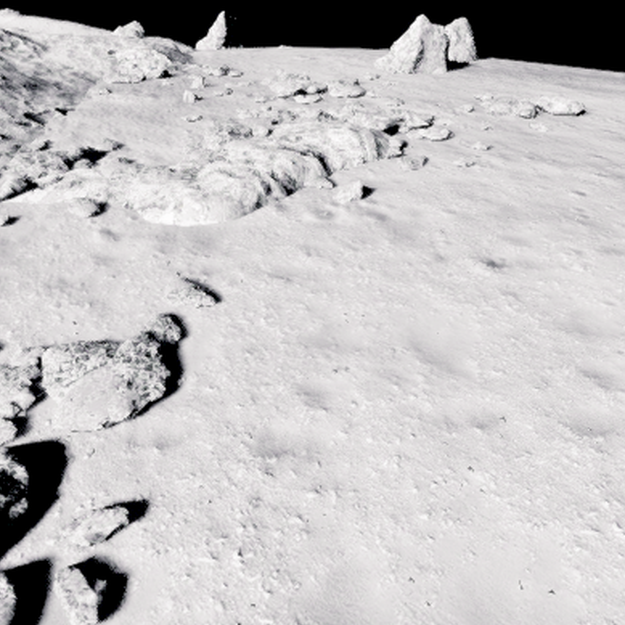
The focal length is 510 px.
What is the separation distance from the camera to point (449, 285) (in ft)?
31.3

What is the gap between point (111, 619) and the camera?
4.77m

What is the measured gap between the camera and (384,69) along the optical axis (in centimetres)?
2789

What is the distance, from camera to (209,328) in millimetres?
8588

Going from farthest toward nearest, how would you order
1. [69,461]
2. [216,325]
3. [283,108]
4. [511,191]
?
[283,108] → [511,191] → [216,325] → [69,461]

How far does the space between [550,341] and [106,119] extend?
1703 centimetres

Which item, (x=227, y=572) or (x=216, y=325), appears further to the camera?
(x=216, y=325)

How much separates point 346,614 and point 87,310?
22.2 feet

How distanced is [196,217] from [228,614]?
28.8 feet

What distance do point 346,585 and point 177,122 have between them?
56.6 ft

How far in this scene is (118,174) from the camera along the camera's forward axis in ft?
45.5

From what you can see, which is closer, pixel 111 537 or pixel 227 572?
pixel 227 572

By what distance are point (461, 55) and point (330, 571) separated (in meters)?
32.9

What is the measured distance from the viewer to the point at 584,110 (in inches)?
798

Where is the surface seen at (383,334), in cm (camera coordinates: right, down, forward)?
(115, 41, 836)

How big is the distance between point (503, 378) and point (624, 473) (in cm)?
198

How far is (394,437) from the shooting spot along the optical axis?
6.56 metres

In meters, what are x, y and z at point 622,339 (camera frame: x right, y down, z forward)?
(4.89, 0.47, 8.10)

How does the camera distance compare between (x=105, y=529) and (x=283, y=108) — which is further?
(x=283, y=108)

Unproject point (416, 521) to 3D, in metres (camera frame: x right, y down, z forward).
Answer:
(1.19, 2.39, 5.57)

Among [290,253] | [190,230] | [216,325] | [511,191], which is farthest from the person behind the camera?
[511,191]

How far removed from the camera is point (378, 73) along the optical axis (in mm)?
27133

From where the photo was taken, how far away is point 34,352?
26.2 feet
